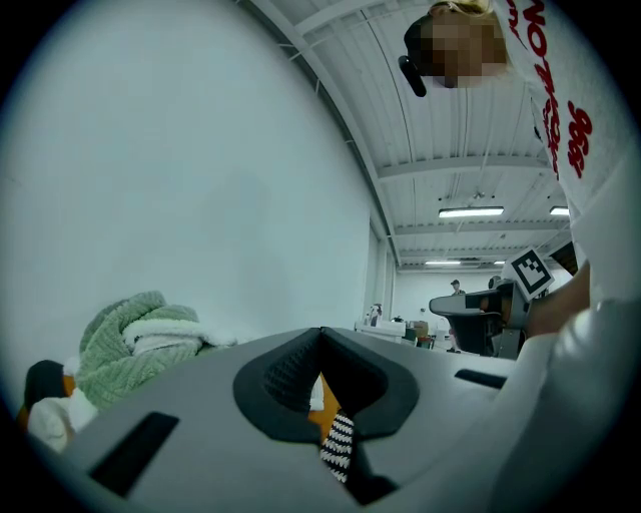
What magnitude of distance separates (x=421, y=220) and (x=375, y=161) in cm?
198.1

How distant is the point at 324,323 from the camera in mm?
1022

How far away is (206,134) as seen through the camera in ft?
1.31

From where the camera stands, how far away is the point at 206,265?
0.43 metres

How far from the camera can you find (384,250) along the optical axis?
3.59 m

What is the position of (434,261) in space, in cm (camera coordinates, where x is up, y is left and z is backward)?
(-25.2, -388.2, -441.9)

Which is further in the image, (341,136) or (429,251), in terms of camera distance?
(429,251)

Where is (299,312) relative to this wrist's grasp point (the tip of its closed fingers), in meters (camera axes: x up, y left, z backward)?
(-0.273, 0.113, -0.702)

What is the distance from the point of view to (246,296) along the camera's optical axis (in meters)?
0.55

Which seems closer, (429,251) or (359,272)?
(359,272)

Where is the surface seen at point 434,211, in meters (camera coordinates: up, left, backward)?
(0.862, -2.380, -2.653)

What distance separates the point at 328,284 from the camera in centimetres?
109.1

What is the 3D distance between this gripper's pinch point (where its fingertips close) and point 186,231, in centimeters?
50.8

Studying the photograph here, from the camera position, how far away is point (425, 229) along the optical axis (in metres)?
3.19

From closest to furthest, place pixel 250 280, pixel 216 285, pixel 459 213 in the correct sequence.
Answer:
pixel 216 285 < pixel 250 280 < pixel 459 213

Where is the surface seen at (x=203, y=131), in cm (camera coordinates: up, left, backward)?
(44.8, 42.2, -38.7)

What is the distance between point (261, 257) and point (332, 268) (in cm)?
63.4

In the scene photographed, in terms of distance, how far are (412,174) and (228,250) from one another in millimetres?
2310

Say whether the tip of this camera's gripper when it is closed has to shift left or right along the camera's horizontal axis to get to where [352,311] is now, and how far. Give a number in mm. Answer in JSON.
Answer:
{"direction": "right", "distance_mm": 331}

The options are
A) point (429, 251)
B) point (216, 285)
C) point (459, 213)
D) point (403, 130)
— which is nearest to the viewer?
point (216, 285)

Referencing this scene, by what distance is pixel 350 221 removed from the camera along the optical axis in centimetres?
151.5

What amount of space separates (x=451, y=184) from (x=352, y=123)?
191.6cm

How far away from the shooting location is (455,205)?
2274 millimetres

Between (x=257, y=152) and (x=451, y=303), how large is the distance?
836 millimetres

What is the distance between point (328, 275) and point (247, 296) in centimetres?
64.1

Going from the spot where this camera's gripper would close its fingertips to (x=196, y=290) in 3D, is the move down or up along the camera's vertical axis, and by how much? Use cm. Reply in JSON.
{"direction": "down", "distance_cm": 6.1}

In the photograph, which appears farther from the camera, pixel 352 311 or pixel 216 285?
pixel 352 311
